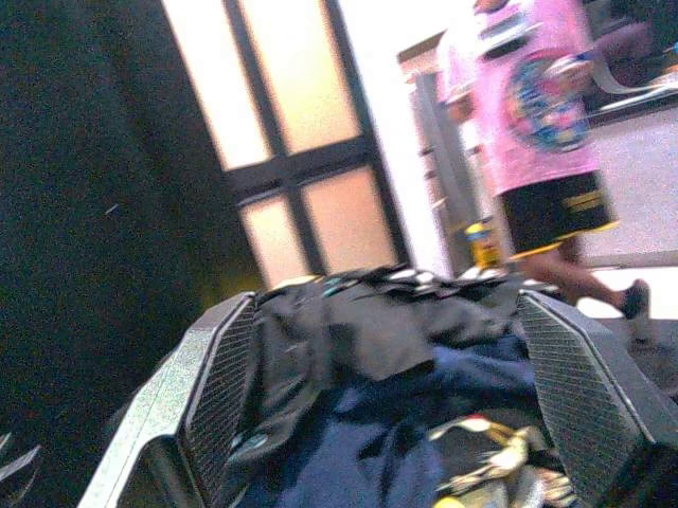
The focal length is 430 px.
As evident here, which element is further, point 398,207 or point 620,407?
point 398,207

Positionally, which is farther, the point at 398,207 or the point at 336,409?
the point at 398,207

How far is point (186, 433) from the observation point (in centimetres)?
7.0

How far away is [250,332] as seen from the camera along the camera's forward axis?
0.339 feet

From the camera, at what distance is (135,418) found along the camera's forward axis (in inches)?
2.65

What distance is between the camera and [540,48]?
123.2 cm

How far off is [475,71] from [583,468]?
1.41m

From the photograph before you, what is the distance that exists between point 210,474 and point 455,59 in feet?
4.80

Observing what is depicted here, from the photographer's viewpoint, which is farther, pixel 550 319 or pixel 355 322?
pixel 355 322

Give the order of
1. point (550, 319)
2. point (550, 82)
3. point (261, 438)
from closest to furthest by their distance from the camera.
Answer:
point (550, 319)
point (261, 438)
point (550, 82)

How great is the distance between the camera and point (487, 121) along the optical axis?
1324 millimetres

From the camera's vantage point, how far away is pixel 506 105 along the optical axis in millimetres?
1283

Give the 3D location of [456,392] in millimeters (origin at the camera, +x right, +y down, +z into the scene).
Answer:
(85, 103, 309)

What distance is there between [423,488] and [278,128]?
97.5cm

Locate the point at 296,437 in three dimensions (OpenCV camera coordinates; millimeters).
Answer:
(-27, 121, 276)

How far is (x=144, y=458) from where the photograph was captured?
0.07 metres

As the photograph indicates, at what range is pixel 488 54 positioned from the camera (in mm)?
1276

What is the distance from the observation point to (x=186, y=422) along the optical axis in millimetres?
70

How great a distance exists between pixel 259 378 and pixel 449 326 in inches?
6.02

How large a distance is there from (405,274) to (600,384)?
332 mm

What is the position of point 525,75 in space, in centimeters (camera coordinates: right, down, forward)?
(54.8, -51.0, 124.7)

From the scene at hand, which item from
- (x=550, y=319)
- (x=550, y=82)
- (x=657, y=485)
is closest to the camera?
(x=657, y=485)

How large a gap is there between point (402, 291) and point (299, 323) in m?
0.11
